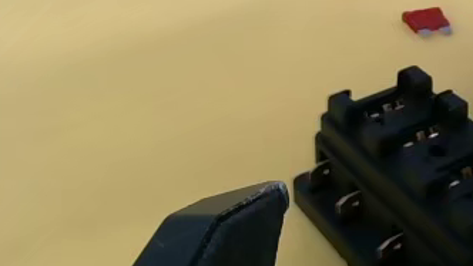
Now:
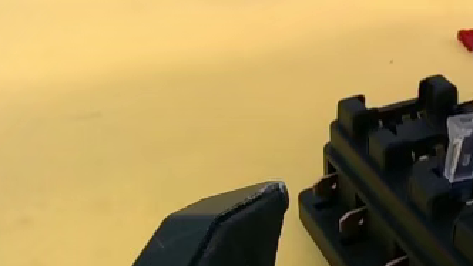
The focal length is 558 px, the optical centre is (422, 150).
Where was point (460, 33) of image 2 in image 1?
[405, 15]
